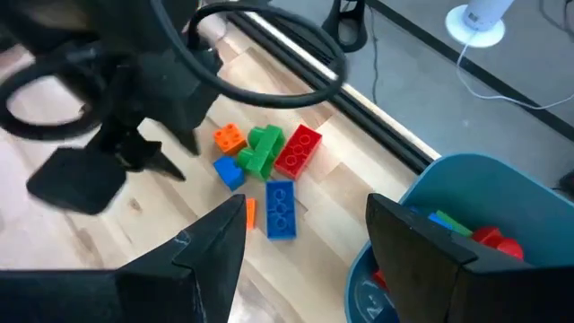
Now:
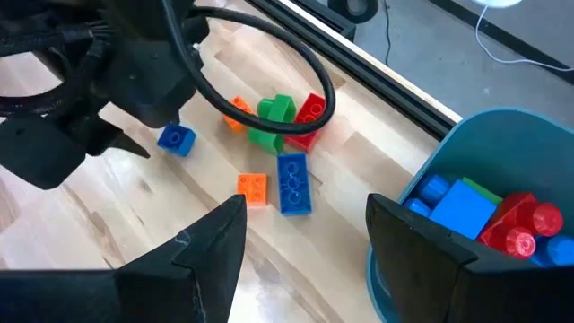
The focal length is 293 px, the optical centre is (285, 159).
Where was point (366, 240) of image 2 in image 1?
[346, 265]
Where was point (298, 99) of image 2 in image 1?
[287, 130]
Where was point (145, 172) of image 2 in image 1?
[137, 192]
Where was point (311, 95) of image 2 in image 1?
[301, 126]
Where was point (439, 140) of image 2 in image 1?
[418, 174]
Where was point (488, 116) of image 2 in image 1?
[458, 158]
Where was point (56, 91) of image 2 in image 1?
moved
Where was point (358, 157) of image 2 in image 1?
[342, 186]
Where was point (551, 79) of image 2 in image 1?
[523, 116]
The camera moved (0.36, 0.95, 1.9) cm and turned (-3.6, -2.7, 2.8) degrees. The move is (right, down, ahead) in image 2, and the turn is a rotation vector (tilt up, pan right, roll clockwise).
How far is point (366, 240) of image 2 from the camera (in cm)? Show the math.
Match in image 1: (346, 265)
Lens distortion: small
Without the rotation = (346, 265) rotated by (3.6, 2.7, -2.8) degrees = (364, 242)
Parallax in x = 364 - 366 = -2 px, too small to triangulate
Estimated depth ~ 30.4 cm
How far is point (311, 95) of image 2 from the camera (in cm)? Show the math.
Match in image 1: (301, 126)
Lens distortion: small
Without the rotation = (301, 126) rotated by (3.6, 2.7, -2.8) degrees = (313, 106)
Parallax in y = 106 - 95 = 11 px
Pixels from centre = 106 - 159 = -53 px
Depth = (focal length * move down - pixels from centre * move ahead) / parallax = (293 * 0.95 - (-53) * 1.9) / 11 = (278.35 - (-100.7)) / 11 = 379.05 / 11 = 34.5 cm
